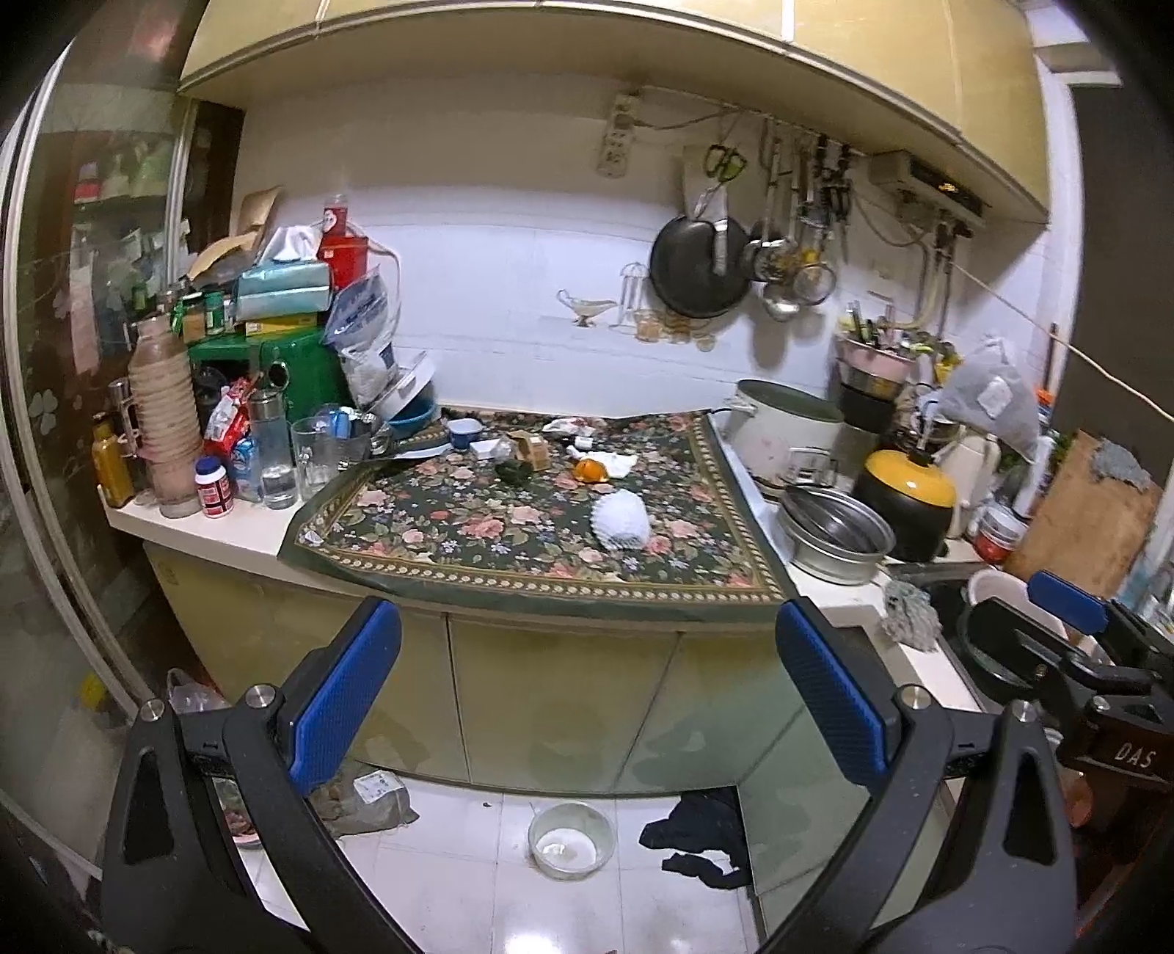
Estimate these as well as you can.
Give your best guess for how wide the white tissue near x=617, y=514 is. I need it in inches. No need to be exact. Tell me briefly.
Width-wise, the white tissue near x=617, y=514 comes in at 3 inches.
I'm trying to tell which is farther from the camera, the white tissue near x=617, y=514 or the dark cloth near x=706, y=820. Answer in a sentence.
Between the white tissue near x=617, y=514 and the dark cloth near x=706, y=820, the one lying at greater depth is the dark cloth.
